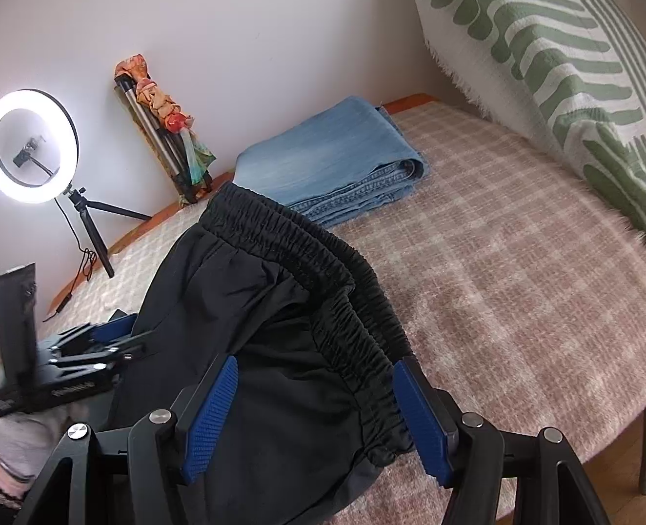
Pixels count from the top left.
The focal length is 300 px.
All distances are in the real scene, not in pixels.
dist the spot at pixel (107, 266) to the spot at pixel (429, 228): 57.8 cm.
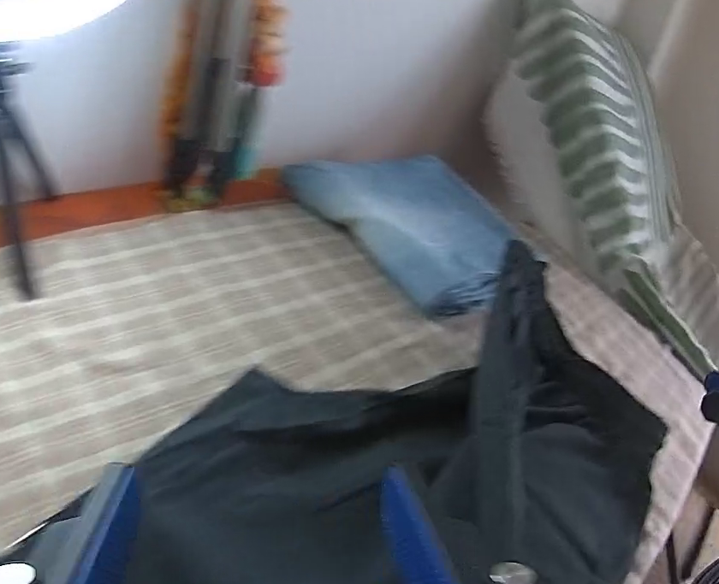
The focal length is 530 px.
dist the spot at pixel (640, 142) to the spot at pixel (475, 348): 60.4 cm.
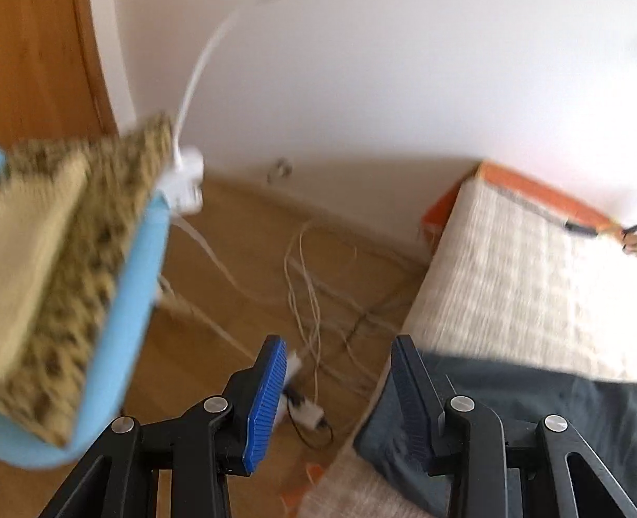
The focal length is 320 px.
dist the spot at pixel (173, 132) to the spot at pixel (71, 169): 17.5 cm.
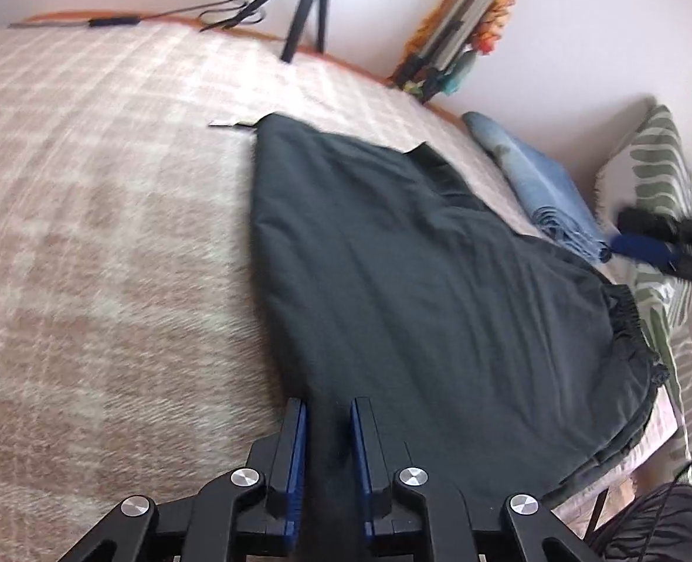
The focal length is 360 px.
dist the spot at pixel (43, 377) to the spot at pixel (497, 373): 23.7 cm.
